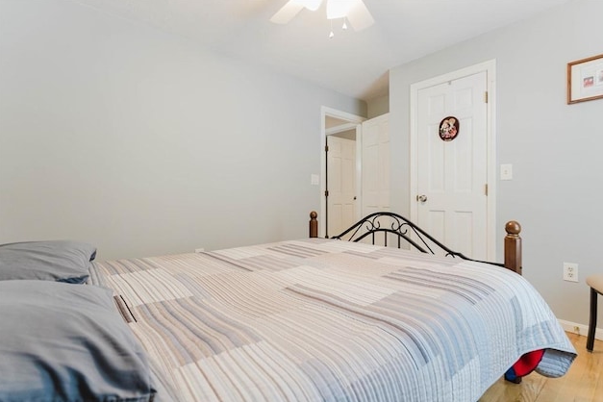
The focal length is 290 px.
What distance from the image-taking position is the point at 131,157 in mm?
2295

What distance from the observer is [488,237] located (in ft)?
8.21

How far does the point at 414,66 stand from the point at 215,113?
2056mm

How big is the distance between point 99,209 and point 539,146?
11.0ft

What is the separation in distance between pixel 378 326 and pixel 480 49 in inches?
110

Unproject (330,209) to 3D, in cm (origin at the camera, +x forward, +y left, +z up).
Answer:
(446, -44, -13)

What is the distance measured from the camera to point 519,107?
91.5 inches

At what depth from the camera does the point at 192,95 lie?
8.52 feet

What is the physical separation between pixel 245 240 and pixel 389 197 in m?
1.65

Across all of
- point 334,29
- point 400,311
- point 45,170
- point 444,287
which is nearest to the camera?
point 400,311

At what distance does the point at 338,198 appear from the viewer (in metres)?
4.63

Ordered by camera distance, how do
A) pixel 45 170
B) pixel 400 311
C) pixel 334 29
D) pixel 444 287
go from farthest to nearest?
pixel 334 29 → pixel 45 170 → pixel 444 287 → pixel 400 311

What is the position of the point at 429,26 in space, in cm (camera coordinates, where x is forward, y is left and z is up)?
(237, -104, 143)

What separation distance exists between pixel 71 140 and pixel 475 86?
3.26 m

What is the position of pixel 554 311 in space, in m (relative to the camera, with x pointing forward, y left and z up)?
(2.18, -1.91, -0.83)

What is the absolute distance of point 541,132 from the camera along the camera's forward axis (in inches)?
87.1

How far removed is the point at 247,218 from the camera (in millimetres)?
2954

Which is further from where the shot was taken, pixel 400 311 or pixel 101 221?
pixel 101 221

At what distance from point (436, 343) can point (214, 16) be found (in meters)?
2.53

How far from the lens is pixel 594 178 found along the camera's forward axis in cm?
198

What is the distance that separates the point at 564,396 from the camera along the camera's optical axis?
4.56 ft

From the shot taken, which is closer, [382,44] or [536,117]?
[536,117]

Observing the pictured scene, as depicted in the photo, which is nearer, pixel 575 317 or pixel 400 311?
pixel 400 311
